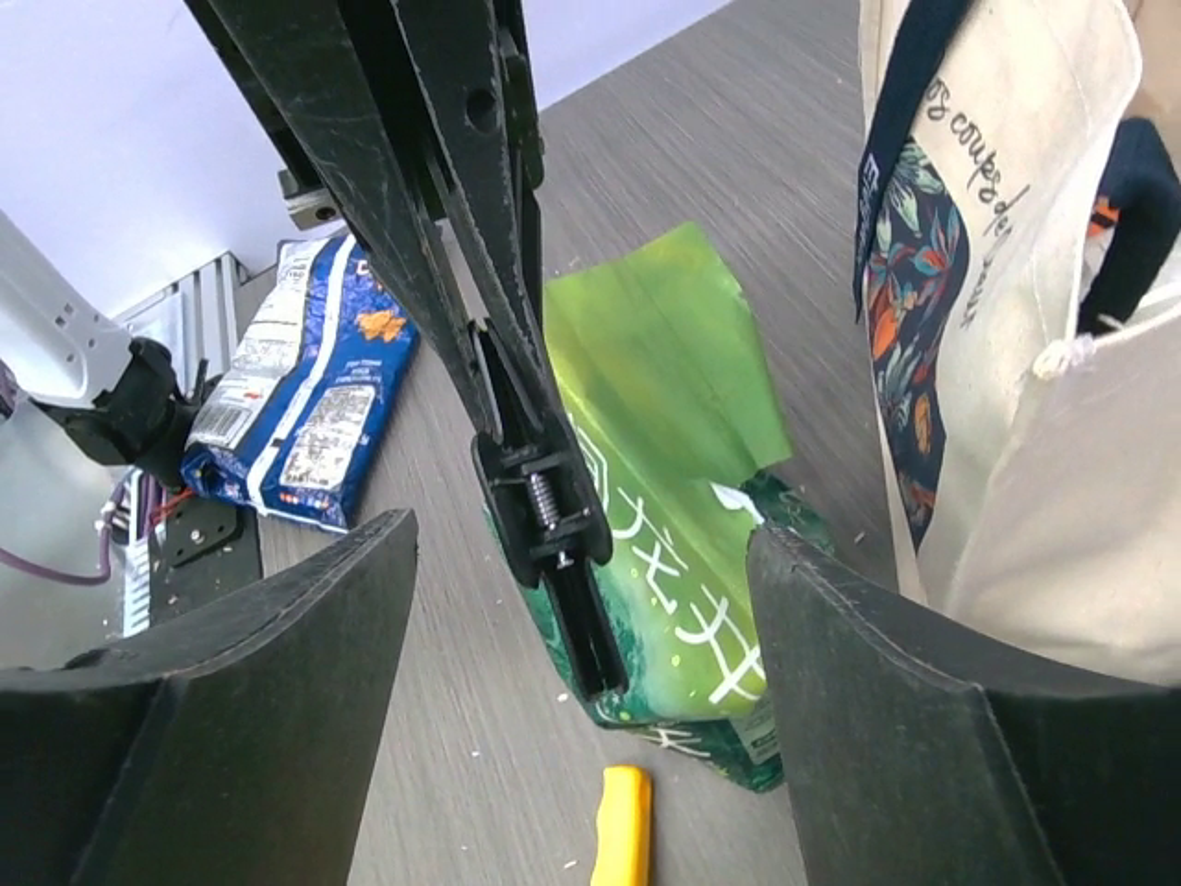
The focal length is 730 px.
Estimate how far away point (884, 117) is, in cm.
37.6
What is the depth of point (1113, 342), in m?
0.160
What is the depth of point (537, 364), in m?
0.181
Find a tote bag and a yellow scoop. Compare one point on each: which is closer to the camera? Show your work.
Tote bag: at (1034, 370), depth: about 16.0 cm
Yellow scoop: at (626, 820), depth: about 36.0 cm
Comparison: 16.0 < 36.0
Answer: tote bag
